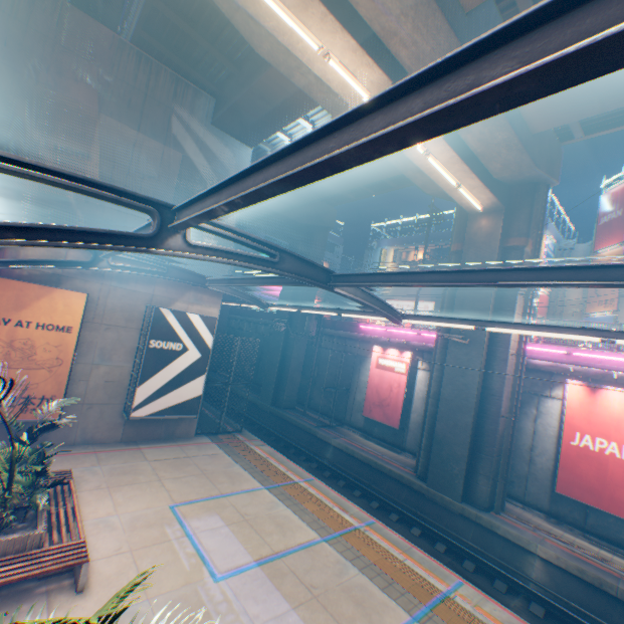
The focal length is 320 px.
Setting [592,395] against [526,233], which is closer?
[592,395]

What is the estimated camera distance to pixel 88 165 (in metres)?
11.6

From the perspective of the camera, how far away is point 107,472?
33.6ft

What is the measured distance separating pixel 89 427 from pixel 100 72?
42.5 ft

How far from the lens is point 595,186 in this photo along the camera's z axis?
4035 cm

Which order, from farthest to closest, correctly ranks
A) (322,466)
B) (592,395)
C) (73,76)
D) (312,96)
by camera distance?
(322,466) > (592,395) > (73,76) > (312,96)

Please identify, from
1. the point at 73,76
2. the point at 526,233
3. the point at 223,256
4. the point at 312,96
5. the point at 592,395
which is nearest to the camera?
the point at 223,256

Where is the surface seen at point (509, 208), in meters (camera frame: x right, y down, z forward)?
(8.58, -4.47, 14.01)

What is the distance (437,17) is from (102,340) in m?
14.1

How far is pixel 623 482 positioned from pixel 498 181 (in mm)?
11960

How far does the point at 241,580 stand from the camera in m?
6.93

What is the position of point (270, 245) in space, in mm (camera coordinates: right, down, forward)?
(-818, -1307, 6394)

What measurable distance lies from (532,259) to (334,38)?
11.2 m

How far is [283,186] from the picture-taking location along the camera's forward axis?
9.57 feet

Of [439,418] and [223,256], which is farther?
[439,418]

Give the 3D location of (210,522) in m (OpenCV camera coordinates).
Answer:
(-2.78, 5.76, 8.72)

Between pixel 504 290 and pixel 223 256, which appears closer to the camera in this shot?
pixel 223 256

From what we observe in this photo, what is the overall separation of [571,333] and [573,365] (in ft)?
28.6

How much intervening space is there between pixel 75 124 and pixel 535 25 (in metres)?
14.4

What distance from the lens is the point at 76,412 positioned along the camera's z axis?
38.5 feet

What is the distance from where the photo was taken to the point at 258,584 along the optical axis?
6.91 m

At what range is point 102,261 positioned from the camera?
35.2ft

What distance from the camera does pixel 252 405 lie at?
25.0m
